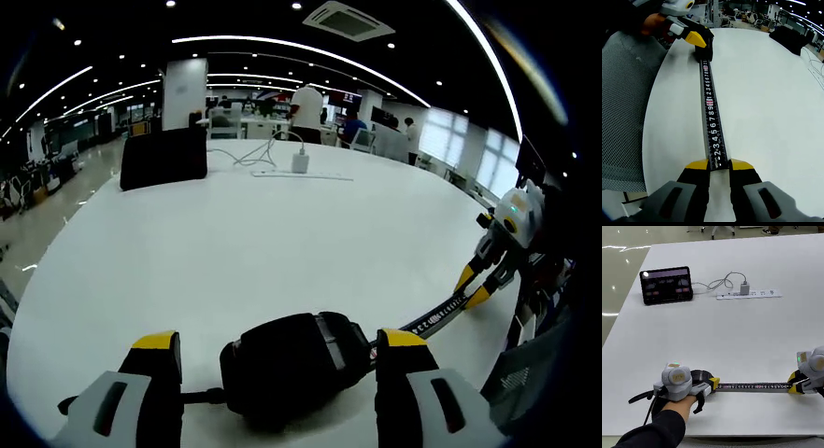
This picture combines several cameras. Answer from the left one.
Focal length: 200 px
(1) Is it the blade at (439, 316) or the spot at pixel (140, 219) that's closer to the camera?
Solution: The blade at (439, 316).
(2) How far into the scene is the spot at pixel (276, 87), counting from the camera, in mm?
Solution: 4659 mm.
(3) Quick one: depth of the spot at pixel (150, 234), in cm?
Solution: 22.8 cm.
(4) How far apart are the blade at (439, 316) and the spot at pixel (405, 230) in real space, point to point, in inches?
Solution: 7.2 in.
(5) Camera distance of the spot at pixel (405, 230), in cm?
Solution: 31.4 cm.
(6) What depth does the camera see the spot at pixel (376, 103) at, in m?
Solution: 4.676 m.
